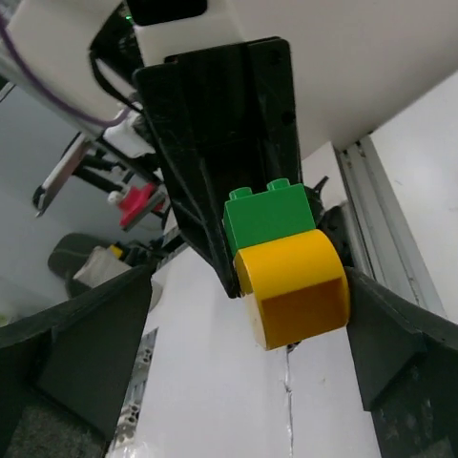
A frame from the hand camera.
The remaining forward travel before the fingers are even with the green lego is 17 mm.
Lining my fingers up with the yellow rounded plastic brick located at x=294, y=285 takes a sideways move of 18 mm right.
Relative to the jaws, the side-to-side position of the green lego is 12 mm right.
